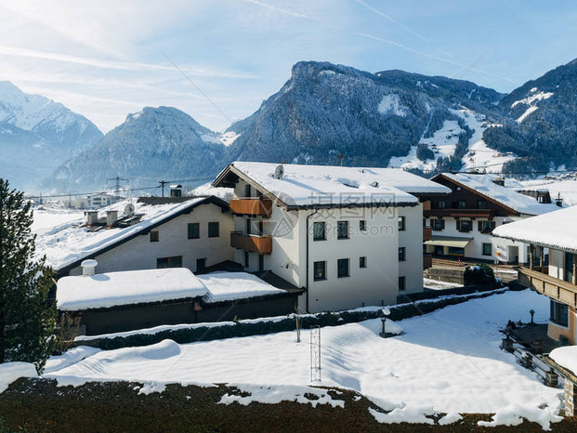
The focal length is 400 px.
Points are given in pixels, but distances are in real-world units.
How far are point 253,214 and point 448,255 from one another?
3156 cm

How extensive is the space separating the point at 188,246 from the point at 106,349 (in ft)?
42.4

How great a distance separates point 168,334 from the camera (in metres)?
21.4

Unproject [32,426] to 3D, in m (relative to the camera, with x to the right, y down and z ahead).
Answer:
(-7.09, 5.84, 11.82)

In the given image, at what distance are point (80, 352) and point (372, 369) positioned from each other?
13557mm

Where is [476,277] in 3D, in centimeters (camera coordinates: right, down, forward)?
(1746, 567, 3553)

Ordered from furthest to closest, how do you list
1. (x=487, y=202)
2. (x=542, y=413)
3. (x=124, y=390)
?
(x=487, y=202) > (x=124, y=390) > (x=542, y=413)

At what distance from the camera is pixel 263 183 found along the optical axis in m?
28.3

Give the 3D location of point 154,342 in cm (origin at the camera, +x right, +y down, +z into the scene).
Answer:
(-677, 646, 2116)

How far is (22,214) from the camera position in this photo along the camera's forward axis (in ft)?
48.4

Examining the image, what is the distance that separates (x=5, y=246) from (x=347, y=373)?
45.7 feet

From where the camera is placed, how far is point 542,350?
19517mm

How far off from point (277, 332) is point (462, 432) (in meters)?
14.9

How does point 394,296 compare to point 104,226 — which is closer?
point 394,296

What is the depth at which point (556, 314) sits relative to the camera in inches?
826

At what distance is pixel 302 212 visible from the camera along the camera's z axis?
26333 millimetres

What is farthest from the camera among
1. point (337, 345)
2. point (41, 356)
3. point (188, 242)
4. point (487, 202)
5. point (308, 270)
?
point (487, 202)

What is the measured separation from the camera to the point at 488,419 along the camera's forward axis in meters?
9.46

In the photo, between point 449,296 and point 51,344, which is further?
point 449,296

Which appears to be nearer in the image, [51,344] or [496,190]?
[51,344]

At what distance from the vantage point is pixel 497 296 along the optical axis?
31853mm

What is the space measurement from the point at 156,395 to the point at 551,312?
2108 centimetres

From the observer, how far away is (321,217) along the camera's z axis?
27.1 meters
